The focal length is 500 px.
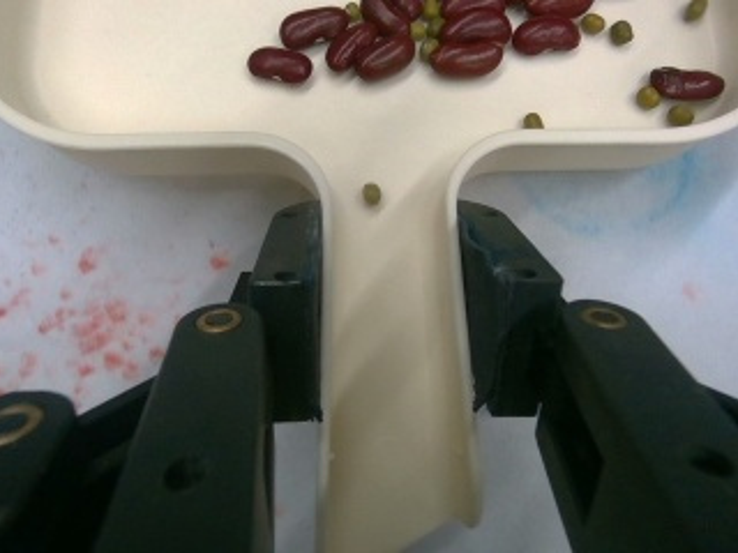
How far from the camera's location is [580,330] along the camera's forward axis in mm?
62

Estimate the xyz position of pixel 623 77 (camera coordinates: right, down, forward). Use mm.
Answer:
(56, -44, 111)

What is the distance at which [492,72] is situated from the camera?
111 millimetres

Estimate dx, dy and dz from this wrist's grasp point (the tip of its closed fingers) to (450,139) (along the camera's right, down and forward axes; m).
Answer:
(0.015, -0.025, 0.000)

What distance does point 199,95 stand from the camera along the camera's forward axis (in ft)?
0.36

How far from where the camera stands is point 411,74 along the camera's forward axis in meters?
0.11

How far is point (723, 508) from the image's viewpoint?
0.134ft

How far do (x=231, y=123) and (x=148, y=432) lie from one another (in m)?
0.08

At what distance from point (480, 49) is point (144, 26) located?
77 mm

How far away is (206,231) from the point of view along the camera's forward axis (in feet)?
0.40

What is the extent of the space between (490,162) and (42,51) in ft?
0.33

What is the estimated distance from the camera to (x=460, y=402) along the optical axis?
3.55 inches

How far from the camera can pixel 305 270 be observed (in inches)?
2.68

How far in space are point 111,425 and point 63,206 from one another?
3.44 inches

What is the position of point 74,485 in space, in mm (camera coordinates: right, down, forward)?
(-29, 21, 49)

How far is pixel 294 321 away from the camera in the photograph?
0.07 m

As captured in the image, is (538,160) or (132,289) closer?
(538,160)

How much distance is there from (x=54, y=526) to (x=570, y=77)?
11.9 centimetres

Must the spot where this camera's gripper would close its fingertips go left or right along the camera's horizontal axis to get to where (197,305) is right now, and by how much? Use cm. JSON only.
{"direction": "left", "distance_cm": 4.4}

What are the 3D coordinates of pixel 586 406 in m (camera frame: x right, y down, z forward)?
(0.024, 0.015, 0.056)

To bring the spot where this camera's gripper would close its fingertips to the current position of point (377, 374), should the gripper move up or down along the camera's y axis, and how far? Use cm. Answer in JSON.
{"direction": "down", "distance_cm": 2.4}

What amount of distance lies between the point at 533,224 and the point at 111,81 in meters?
0.10

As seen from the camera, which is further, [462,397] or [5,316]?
[5,316]

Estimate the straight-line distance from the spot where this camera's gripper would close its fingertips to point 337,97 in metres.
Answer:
0.04

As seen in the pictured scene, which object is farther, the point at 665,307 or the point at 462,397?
the point at 665,307
